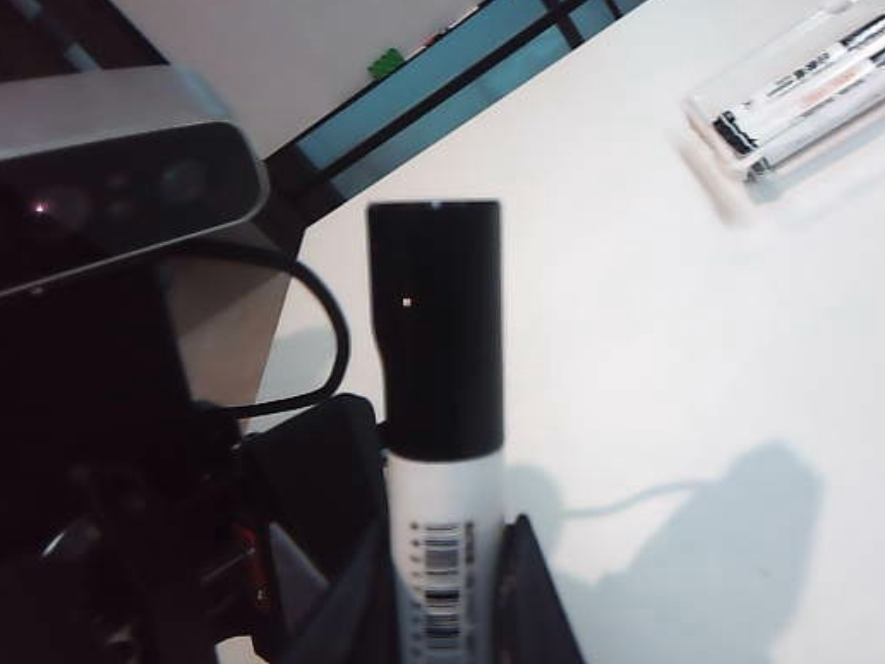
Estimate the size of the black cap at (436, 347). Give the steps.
True size ≈ 3.0 cm
Endpoints: (434, 201), (438, 460)
Size in pixels = √((438 - 434)² + (460 - 201)²) = 259 px
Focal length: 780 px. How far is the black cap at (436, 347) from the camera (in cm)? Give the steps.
Distance from the camera = focal length · true size / size in pixels = 780 · 3.0 / 259 = 9.0 cm
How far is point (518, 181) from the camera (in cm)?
59.9
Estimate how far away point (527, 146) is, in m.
0.640
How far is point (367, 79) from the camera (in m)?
2.448
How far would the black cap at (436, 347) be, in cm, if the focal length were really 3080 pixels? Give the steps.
Distance from the camera = focal length · true size / size in pixels = 3080 · 3.0 / 259 = 35.7 cm
